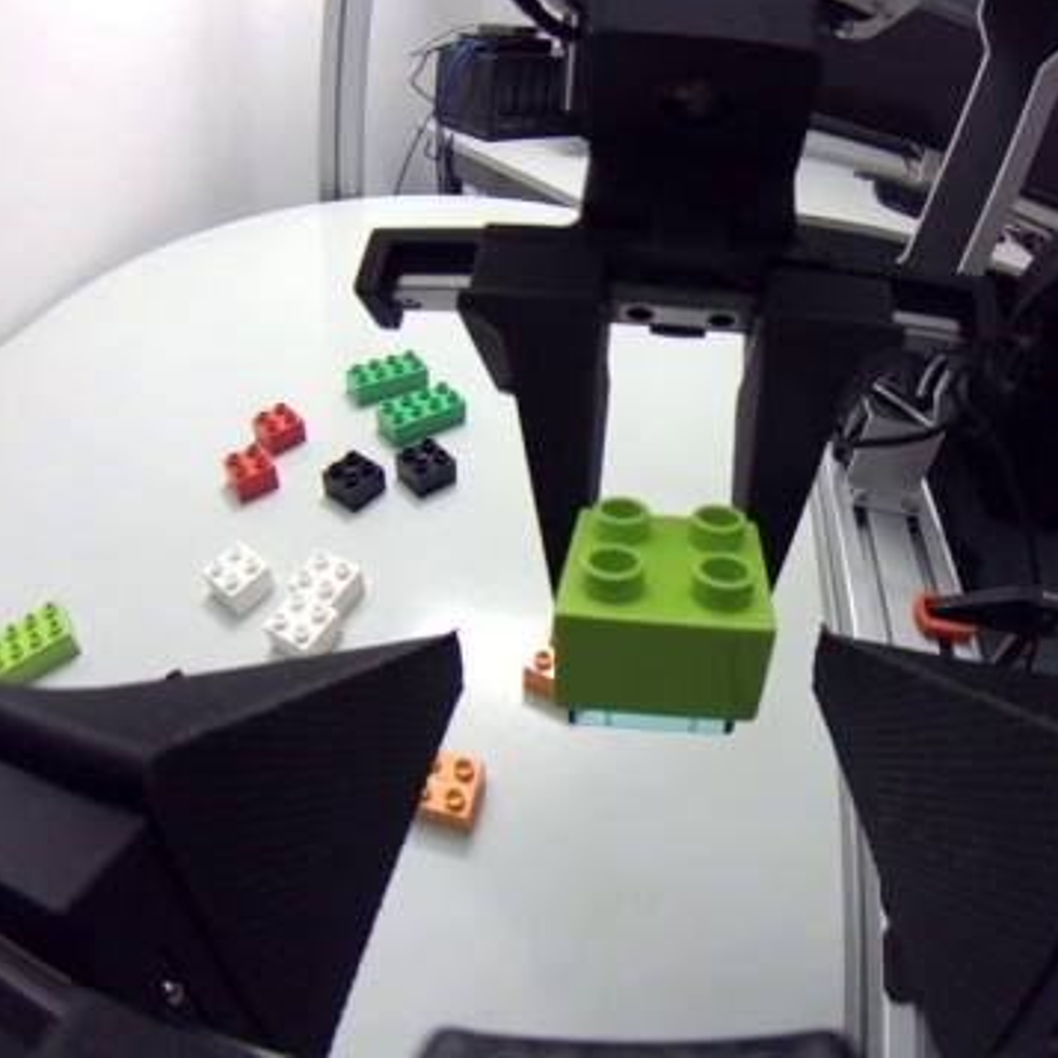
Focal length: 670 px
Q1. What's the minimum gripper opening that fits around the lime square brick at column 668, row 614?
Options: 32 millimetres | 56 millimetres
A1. 32 millimetres

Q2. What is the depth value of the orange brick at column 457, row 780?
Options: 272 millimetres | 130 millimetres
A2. 272 millimetres

